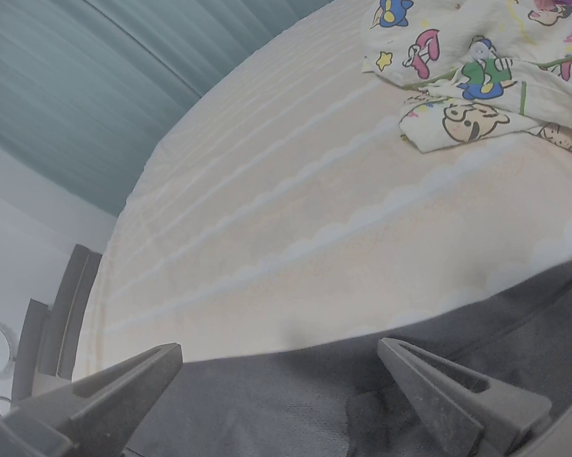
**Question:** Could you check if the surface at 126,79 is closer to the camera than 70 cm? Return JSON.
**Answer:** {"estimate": false}

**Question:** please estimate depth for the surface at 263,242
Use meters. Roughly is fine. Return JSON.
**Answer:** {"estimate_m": 0.19}

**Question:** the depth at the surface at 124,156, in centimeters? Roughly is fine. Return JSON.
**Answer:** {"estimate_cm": 145}

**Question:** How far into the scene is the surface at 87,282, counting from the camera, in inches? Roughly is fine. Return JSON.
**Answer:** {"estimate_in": 56}

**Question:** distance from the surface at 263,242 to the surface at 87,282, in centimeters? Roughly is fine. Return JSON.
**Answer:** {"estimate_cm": 218}

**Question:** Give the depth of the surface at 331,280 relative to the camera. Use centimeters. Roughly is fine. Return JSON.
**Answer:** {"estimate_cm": 14}

